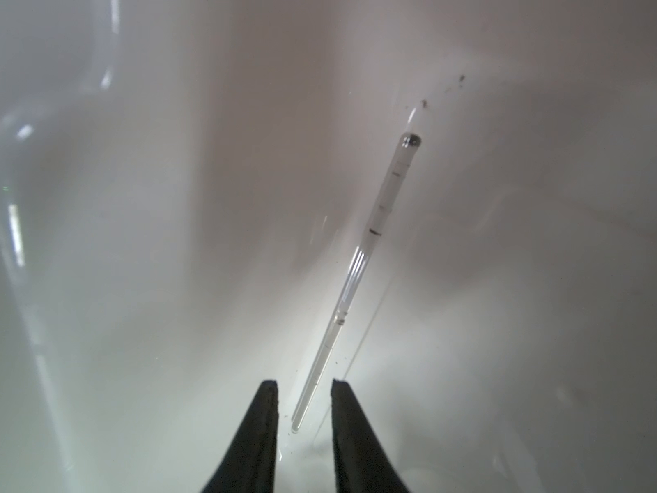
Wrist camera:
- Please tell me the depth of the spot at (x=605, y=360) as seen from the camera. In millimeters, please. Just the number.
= 94
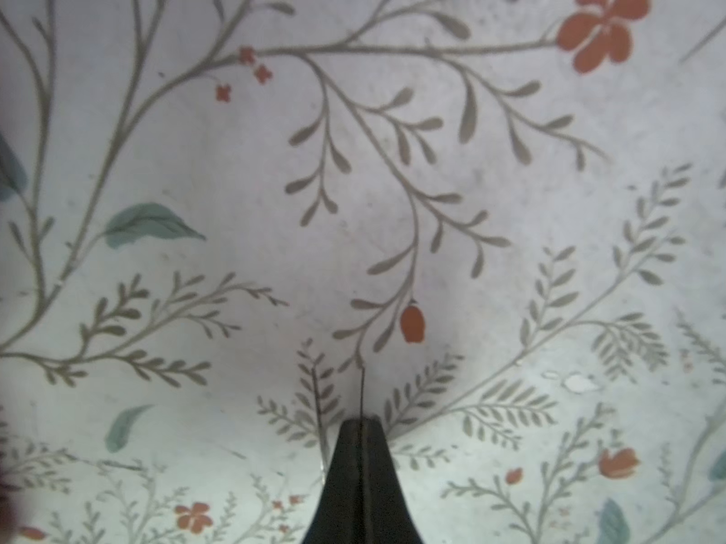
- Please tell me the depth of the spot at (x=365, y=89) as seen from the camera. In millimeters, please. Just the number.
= 73
